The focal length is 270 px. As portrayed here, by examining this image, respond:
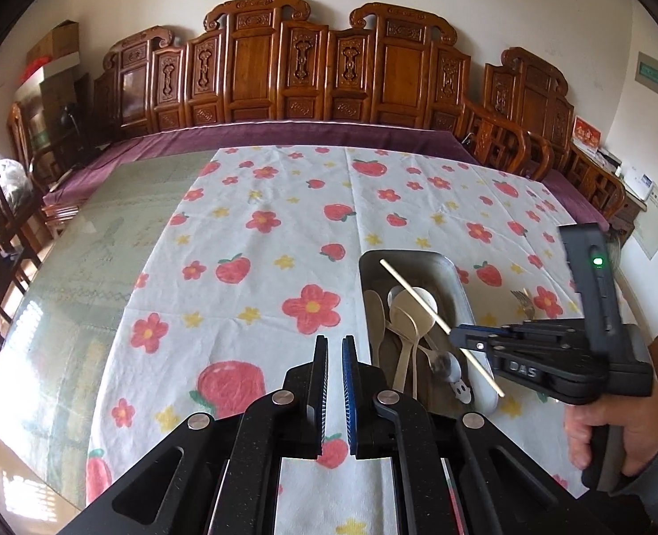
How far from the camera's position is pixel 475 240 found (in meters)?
0.431

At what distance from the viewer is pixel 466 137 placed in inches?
41.15

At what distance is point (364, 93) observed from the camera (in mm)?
1072

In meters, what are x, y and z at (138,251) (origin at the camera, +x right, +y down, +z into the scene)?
(-0.317, -0.030, 0.374)

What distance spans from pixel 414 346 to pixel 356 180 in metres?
0.371

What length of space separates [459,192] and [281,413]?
600 mm

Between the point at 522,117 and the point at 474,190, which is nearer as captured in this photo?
the point at 474,190

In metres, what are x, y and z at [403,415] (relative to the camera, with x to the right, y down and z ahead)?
(0.021, 0.042, 0.067)

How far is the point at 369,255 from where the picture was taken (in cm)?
31.5

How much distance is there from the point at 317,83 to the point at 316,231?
100.9cm

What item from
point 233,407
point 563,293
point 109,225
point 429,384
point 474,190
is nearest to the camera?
point 233,407

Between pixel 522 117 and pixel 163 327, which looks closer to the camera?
pixel 163 327

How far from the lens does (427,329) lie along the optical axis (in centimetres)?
28.1

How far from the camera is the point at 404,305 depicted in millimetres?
301

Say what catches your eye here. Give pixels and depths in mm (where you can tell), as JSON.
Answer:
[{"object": "metal fork", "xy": [525, 301], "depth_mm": 341}, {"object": "glass-topped table", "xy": [114, 241]}, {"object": "grey metal tray", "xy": [448, 288], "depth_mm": 318}, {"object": "wooden chopstick", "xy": [419, 300], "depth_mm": 294}]

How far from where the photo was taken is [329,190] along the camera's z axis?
50.0cm

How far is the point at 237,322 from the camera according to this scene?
0.991 ft

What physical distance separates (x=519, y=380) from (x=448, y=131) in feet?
4.468
